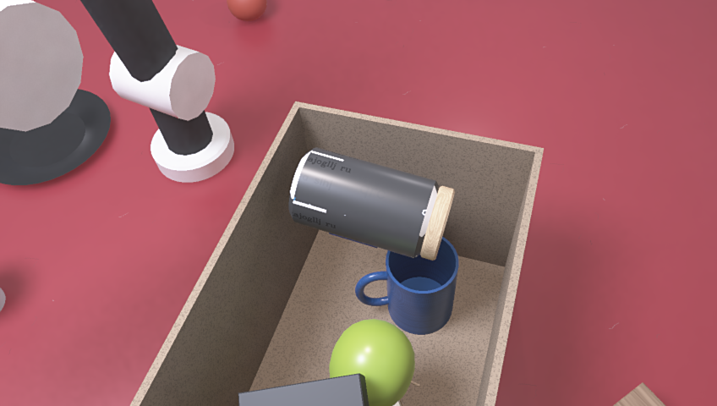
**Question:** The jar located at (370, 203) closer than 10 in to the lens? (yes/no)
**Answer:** no

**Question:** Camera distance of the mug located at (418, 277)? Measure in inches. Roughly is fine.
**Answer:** The mug located at (418, 277) sits about 29 in away.

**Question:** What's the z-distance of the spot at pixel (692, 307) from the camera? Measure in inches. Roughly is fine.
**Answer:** 28 in or so.

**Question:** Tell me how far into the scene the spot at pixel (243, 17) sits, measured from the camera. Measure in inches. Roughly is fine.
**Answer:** The spot at pixel (243, 17) sits about 42 in away.

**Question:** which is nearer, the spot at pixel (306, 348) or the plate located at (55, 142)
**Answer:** Going with the spot at pixel (306, 348).

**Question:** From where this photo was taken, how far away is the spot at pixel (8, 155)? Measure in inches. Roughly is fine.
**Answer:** About 36 in from the camera.

